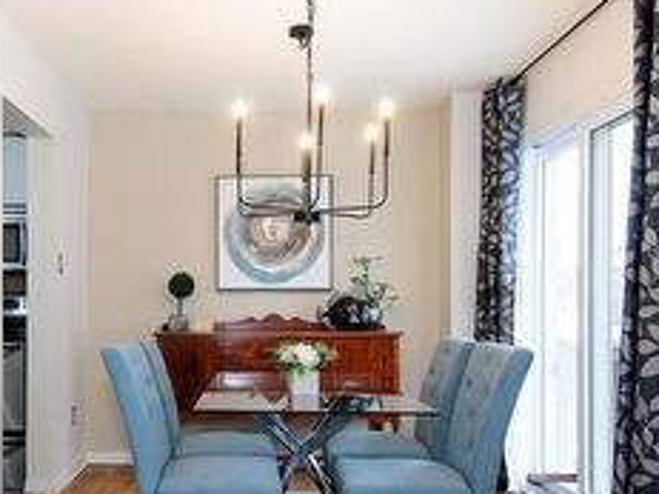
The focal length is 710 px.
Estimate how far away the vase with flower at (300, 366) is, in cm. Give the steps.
Edges: (273, 354), (335, 354)
Physical span ≈ 26.5 cm
Span in pixels = 335 − 273 = 62 px
Depth = focal length × physical span / span in pixels = 710 × 26.5 / 62 = 303.5 cm
